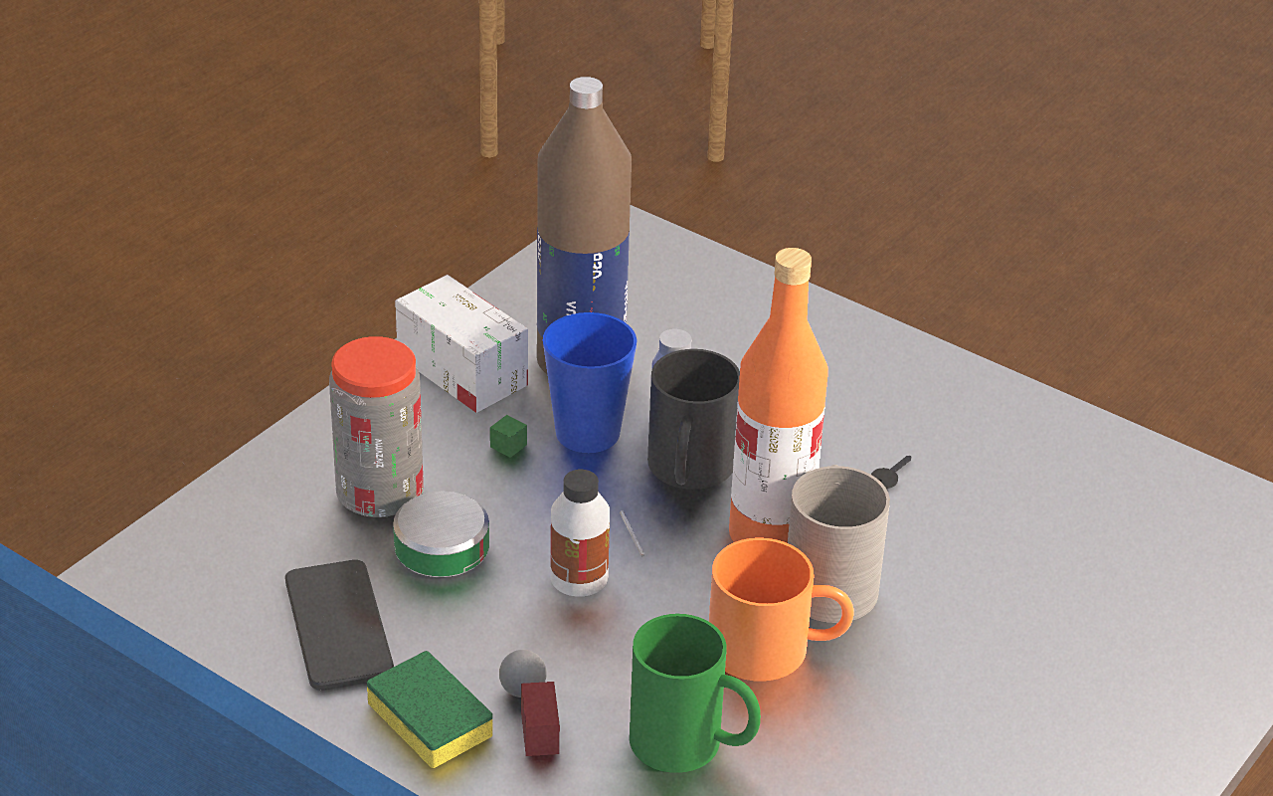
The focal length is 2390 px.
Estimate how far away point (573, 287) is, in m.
2.269
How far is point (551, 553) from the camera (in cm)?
209.2
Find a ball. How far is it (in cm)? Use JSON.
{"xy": [521, 671], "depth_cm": 197.3}
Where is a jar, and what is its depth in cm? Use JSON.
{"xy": [376, 426], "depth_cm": 210.2}
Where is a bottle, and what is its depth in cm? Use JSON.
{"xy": [582, 214], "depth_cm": 221.8}
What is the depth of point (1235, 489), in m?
2.242
